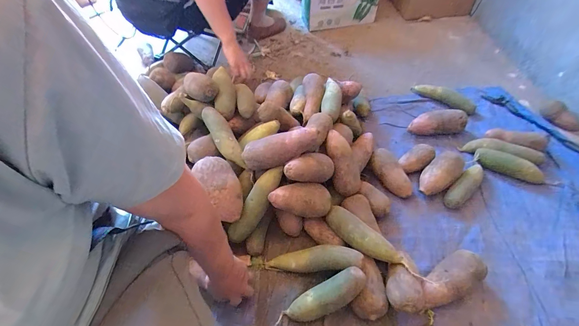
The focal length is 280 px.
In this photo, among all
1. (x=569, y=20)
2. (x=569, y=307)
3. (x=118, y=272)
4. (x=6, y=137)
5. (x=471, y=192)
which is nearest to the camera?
(x=6, y=137)

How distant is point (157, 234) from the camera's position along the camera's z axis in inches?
14.21

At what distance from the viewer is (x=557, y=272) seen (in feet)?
2.031

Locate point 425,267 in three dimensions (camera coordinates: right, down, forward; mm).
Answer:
(320, 245, 655)

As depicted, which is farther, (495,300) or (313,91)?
(313,91)

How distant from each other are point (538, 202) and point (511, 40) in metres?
0.688

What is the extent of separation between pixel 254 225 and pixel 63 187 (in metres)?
0.503

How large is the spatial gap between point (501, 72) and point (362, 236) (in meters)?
0.954

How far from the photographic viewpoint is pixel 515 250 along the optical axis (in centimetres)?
65.3

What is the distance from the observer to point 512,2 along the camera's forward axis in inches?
41.59

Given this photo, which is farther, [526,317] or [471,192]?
[471,192]

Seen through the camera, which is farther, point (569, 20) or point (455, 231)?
point (569, 20)

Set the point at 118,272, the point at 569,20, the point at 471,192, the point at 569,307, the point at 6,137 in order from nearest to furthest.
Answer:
the point at 6,137
the point at 118,272
the point at 569,307
the point at 471,192
the point at 569,20

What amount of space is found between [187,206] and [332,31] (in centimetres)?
121.8

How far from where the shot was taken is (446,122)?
33.48 inches

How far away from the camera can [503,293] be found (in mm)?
613

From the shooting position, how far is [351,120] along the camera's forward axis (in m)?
0.782

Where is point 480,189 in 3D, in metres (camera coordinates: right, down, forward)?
(0.515, 0.072, 0.748)

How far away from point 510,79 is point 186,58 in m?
1.223

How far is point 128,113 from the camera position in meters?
0.185

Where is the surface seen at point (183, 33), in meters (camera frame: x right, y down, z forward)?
(-0.499, -0.606, 1.303)

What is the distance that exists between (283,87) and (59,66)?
0.740m

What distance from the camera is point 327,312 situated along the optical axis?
0.568m
